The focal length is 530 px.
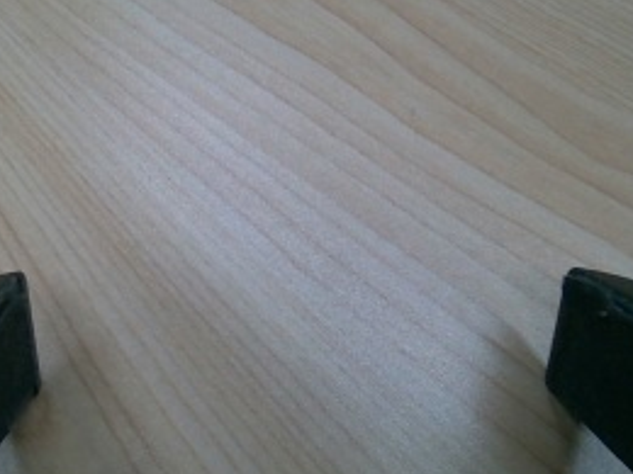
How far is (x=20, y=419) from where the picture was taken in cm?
8.6

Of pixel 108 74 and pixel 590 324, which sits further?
pixel 108 74

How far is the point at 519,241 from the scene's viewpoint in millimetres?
117

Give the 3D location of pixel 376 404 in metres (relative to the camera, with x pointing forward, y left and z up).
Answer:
(0.096, -0.010, -0.030)

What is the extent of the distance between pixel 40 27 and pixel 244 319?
96mm

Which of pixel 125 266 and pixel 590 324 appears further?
pixel 125 266

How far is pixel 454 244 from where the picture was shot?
11.4 centimetres

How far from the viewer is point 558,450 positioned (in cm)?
9.7

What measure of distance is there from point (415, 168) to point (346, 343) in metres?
0.04

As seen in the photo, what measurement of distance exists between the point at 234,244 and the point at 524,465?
0.07 metres

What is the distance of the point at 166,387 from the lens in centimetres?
9.2

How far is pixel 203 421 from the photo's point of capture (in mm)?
90

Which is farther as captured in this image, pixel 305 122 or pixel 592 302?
pixel 305 122

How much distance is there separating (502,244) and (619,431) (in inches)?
1.84

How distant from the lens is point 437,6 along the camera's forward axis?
14.9 centimetres

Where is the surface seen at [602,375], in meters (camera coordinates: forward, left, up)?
(0.079, -0.039, -0.019)

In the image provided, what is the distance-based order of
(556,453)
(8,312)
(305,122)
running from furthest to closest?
(305,122)
(556,453)
(8,312)

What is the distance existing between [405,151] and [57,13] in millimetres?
98

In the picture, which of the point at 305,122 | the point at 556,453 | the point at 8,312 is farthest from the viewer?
the point at 305,122

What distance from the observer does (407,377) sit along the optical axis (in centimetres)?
9.9

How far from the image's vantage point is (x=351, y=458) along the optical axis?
91 millimetres

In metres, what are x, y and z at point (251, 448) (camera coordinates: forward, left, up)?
(0.090, 0.011, -0.037)
